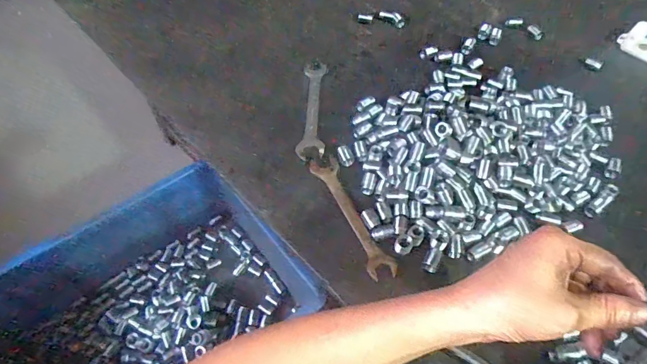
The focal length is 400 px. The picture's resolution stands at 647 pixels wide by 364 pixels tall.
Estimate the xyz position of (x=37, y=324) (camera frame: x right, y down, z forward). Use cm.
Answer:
(-41.6, 20.7, 59.0)

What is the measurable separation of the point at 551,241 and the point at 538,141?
316 millimetres

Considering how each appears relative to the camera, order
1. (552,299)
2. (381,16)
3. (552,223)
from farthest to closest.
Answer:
(381,16) → (552,223) → (552,299)

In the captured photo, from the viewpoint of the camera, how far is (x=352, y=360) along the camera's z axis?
0.292 m

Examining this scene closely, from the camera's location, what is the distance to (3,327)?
0.555 metres

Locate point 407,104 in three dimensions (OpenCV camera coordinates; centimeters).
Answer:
(11.6, -10.7, 56.3)

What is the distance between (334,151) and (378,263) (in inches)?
6.27

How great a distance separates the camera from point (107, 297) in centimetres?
65.5

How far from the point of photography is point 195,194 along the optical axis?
2.266 ft

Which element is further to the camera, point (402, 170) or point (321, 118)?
point (321, 118)

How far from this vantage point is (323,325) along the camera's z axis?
291 mm

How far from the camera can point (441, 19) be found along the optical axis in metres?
0.731

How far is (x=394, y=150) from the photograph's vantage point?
51.4 centimetres

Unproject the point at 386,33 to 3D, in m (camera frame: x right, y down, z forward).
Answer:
(0.108, -0.256, 0.697)

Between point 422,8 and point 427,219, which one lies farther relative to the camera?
point 422,8

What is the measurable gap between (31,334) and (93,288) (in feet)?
0.309

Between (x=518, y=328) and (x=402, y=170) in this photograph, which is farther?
(x=402, y=170)

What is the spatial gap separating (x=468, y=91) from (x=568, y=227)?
0.240 metres

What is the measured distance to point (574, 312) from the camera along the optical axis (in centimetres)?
24.8

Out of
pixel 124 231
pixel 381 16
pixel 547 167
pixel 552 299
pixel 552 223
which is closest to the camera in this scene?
pixel 552 299

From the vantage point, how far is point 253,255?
0.682 metres

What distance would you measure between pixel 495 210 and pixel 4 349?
0.682 m

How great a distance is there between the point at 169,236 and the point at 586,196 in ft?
2.046
